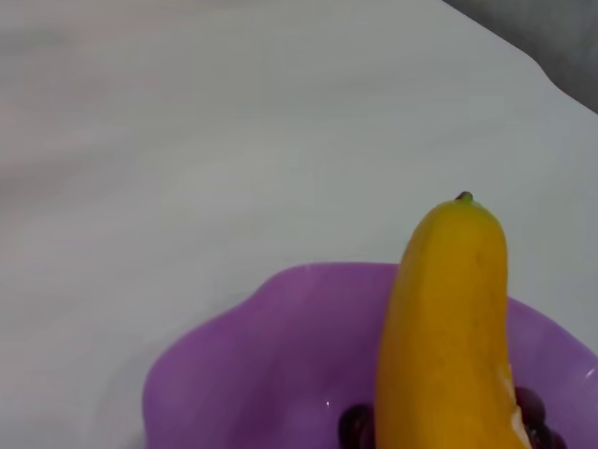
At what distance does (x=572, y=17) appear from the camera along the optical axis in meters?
0.60

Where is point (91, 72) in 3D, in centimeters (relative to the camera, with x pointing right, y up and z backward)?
(-14.7, 10.8, -46.5)

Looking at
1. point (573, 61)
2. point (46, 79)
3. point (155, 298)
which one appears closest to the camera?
point (155, 298)

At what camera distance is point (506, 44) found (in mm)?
639

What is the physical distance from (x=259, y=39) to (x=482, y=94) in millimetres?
196

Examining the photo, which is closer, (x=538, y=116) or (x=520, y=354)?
(x=520, y=354)

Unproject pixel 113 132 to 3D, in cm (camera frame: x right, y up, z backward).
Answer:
(-12.0, 5.9, -42.1)

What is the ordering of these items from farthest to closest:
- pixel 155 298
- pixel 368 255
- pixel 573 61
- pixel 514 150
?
pixel 573 61, pixel 514 150, pixel 368 255, pixel 155 298

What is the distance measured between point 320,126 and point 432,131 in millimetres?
91

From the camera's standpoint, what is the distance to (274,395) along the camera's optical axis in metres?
0.28

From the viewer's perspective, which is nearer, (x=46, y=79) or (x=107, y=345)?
(x=107, y=345)

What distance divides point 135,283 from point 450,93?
331mm

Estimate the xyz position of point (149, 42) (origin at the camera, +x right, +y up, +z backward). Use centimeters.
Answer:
(-11.6, 14.2, -50.9)

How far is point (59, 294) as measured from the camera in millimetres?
323

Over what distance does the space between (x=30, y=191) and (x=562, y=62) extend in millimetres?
498

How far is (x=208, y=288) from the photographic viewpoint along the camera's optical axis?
13.53 inches

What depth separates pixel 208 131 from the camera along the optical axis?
44.3 centimetres

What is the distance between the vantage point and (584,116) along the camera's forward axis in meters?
0.56

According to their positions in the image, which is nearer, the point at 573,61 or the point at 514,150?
the point at 514,150

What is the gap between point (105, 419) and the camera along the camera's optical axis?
0.28 m

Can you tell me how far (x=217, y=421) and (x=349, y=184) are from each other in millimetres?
212

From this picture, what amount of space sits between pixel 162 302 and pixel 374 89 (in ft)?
0.92

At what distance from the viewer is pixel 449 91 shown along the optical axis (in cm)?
55.1
